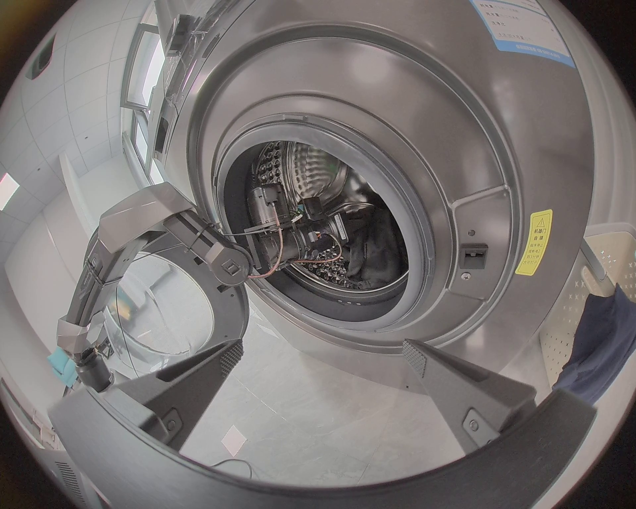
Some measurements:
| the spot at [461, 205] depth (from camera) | 9.5 cm |
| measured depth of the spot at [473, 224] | 9.6 cm |
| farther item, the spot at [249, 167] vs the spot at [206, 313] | the spot at [206, 313] |
